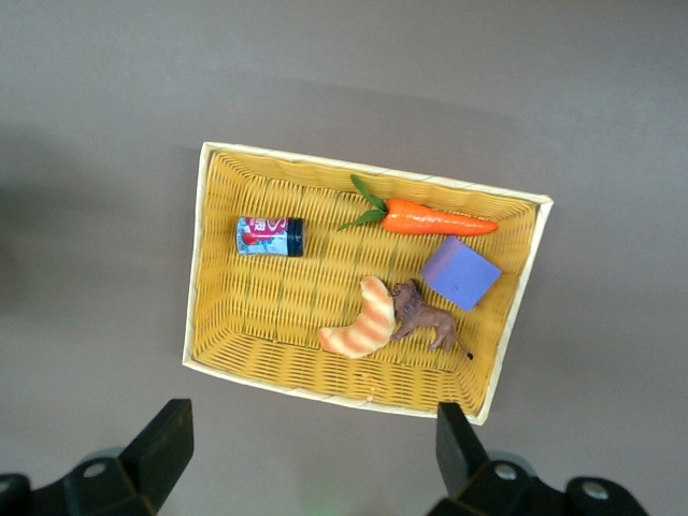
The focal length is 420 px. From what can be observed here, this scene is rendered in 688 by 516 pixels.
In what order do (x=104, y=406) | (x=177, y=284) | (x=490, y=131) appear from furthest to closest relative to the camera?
(x=104, y=406)
(x=177, y=284)
(x=490, y=131)

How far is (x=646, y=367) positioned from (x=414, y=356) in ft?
1.035

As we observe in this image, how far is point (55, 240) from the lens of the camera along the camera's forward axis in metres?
0.551

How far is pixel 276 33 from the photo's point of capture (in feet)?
1.582

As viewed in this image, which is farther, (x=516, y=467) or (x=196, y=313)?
(x=196, y=313)

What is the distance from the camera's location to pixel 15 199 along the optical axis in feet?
1.772

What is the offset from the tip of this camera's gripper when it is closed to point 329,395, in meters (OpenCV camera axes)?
(-0.011, 0.111, 0.359)

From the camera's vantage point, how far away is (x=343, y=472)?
24.42 inches

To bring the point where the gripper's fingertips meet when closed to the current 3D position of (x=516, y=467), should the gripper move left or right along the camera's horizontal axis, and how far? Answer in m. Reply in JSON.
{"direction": "right", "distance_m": 0.054}

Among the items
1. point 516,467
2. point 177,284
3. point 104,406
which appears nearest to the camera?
point 516,467

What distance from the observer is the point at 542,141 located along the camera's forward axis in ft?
1.637

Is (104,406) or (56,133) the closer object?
(56,133)

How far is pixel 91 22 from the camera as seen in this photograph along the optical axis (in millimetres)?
487

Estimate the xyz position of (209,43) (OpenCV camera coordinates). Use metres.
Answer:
(-0.163, -0.255, 0.488)

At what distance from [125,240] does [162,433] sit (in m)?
0.492

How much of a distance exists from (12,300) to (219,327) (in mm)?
298

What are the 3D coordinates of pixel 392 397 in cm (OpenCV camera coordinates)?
(5.9, 17.7, 53.5)

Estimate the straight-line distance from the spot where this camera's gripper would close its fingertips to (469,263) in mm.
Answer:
353

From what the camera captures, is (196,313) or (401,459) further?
(401,459)

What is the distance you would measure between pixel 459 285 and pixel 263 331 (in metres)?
0.268

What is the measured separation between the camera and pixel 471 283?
1.578 feet

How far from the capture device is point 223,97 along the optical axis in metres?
0.501

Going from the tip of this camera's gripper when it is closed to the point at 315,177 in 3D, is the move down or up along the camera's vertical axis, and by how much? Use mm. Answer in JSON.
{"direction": "up", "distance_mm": 156}

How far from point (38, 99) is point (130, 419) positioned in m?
0.452

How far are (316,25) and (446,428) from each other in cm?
48.0

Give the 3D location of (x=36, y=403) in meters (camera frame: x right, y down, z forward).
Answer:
(-0.460, 0.213, 0.610)

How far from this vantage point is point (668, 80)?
0.478m
